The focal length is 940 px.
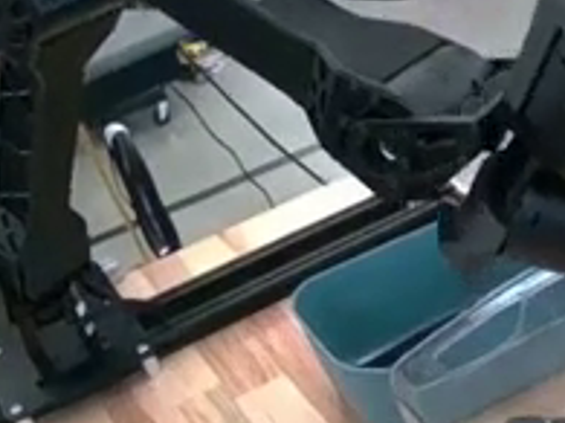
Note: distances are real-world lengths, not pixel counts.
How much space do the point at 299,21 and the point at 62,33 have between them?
6.78 inches

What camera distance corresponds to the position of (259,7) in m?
0.479

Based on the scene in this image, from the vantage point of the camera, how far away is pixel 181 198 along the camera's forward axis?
3.389m

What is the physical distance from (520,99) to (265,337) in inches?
18.25

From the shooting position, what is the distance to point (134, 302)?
0.862 metres

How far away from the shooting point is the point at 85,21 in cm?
56.9

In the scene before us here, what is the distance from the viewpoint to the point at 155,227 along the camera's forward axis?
1.686m

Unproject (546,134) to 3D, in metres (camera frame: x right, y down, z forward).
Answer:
(0.109, -0.032, 0.382)

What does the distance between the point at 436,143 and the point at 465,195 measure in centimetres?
4.2

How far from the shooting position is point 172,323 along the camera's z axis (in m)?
0.853

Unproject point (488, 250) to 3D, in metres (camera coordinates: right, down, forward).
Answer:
(0.093, 0.017, 0.420)

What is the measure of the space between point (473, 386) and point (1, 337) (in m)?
0.410

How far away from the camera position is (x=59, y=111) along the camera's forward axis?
64.7 cm

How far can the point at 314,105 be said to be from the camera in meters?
0.466

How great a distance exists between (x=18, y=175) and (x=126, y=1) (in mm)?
194

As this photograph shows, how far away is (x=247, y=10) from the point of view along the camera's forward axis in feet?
1.575

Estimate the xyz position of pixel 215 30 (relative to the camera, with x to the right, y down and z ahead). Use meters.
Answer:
(-0.031, -0.090, 0.498)
